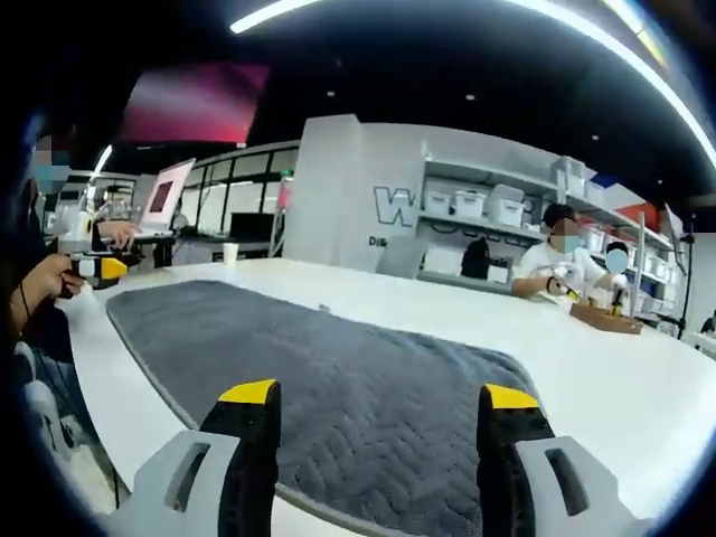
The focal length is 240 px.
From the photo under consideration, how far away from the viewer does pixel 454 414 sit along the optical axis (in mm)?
190

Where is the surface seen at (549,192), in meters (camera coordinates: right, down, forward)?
(2.164, -1.046, 2.114)

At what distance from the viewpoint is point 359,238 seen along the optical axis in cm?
332.9

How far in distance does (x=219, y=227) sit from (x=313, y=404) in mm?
5329

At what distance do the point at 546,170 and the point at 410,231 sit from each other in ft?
7.733

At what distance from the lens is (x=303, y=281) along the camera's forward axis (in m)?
0.776

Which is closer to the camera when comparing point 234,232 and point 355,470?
point 355,470

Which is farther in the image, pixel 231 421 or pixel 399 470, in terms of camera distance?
pixel 399 470

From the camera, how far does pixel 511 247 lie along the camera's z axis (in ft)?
9.317

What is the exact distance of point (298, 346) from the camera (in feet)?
0.957

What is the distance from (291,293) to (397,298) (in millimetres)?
314

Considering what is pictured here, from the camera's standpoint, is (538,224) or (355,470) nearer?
(355,470)

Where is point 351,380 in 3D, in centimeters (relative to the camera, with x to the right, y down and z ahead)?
(-2.0, 10.8, 23.7)

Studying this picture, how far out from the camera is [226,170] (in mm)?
4127

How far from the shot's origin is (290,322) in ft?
1.195

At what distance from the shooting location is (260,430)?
2.52 inches

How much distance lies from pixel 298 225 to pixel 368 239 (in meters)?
1.048

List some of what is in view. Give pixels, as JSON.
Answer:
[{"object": "wooden tray", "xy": [610, 318]}]
